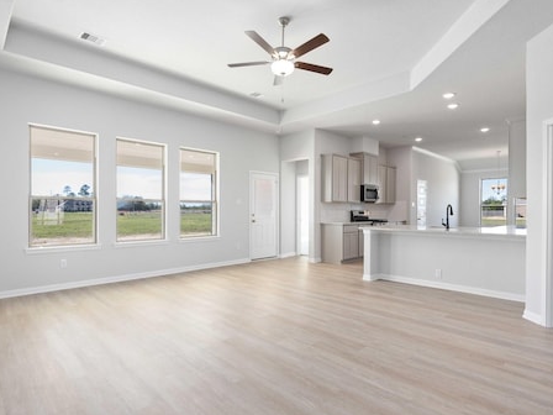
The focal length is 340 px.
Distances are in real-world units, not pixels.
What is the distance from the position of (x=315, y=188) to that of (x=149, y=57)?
4267 mm

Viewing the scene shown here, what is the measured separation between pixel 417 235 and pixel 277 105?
3961 millimetres

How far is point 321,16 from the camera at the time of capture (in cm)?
390

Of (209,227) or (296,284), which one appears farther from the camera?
(209,227)

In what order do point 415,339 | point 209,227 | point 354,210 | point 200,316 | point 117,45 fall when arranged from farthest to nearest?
point 354,210
point 209,227
point 117,45
point 200,316
point 415,339

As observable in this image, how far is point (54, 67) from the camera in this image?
4.59m

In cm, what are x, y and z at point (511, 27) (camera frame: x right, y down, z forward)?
(236, -179, 338)

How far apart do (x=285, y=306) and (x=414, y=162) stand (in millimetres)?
7908

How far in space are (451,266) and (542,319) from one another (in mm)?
1567

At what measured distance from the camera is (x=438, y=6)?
363 cm

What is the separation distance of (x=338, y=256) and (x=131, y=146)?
4.78 m

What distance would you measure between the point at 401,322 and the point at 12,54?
5540 mm

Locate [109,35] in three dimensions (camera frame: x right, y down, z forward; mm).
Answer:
(-2083, -2147, 4341)

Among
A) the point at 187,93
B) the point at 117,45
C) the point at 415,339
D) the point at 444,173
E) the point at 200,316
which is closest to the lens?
the point at 415,339

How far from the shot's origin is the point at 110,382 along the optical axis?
2367mm

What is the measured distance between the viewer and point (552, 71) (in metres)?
3.34

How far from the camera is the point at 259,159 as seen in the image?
806cm

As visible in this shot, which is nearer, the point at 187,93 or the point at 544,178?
the point at 544,178

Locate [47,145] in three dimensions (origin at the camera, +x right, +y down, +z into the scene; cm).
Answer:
(-343, -93, 518)

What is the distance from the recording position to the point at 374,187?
9.01 meters

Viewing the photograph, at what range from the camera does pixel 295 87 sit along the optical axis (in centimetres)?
617

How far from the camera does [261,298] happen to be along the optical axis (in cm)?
457

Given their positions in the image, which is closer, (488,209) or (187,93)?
(187,93)
